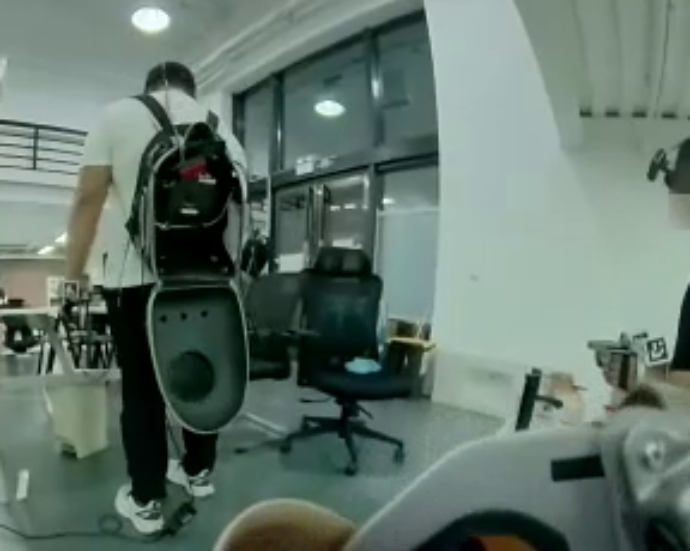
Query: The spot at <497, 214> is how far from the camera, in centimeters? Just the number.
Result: 356.3
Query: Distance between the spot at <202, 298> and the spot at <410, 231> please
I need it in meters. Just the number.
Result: 3.763
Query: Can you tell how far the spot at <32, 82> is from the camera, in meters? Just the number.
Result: 3.996
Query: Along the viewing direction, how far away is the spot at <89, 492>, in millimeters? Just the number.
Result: 920
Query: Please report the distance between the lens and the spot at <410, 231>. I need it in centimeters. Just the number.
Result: 444.2
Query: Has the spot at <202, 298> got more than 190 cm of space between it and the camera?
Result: No.
